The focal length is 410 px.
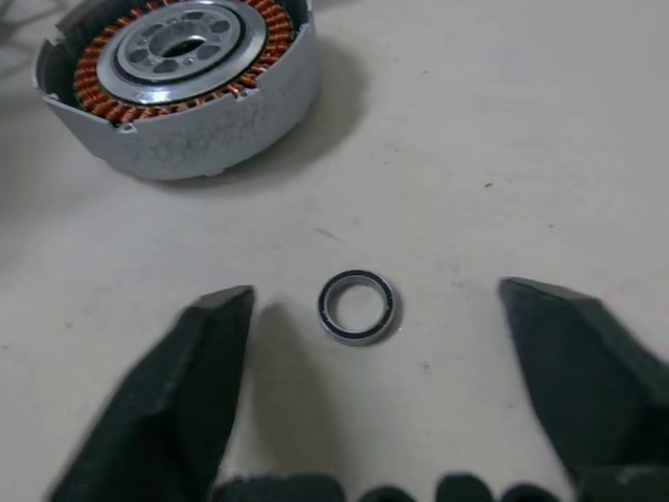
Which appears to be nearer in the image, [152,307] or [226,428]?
[226,428]

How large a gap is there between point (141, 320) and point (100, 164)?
0.239 feet

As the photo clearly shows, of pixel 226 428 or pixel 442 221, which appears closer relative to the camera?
pixel 226 428

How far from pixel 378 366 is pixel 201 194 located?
8.3cm

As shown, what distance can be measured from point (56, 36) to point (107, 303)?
0.325 ft

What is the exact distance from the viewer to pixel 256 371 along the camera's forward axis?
106 mm

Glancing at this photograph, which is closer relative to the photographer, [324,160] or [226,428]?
[226,428]

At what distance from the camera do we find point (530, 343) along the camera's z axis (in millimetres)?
83

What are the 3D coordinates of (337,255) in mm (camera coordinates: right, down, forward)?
(2, 2, 122)

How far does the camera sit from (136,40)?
0.15 m

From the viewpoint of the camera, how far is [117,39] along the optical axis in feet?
0.50

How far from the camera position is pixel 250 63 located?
0.441ft

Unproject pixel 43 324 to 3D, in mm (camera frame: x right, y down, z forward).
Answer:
(-85, 22, 122)

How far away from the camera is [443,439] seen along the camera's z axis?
91 millimetres

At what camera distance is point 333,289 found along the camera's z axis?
112 mm

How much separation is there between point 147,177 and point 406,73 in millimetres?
104

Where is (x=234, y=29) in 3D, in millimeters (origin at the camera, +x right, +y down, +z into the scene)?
(-33, -77, 144)

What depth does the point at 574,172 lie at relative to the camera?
128 millimetres

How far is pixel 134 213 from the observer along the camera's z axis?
0.464 feet

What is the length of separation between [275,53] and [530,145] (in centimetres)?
9.0

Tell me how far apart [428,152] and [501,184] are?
26 millimetres
